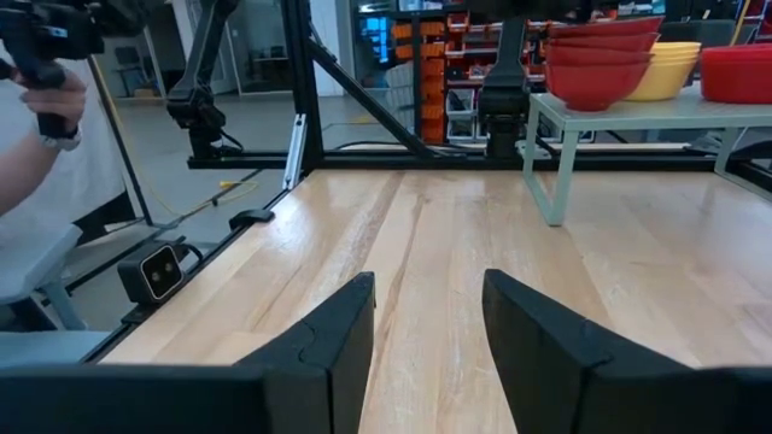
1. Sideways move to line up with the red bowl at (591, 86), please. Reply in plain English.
In the left-right direction, the red bowl at (591, 86) is displaced from the claw by 22.4 cm right.
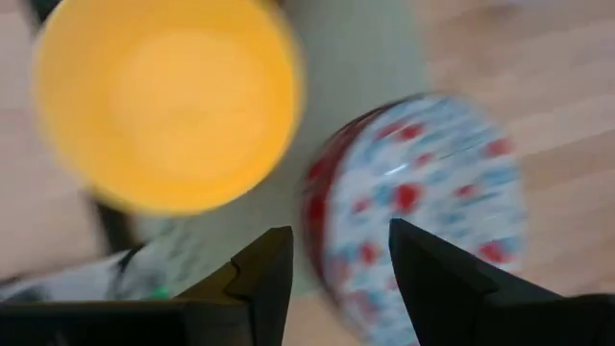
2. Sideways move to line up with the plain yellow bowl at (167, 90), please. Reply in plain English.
In the left-right direction, the plain yellow bowl at (167, 90) is displaced from the claw by 8.5 cm left.
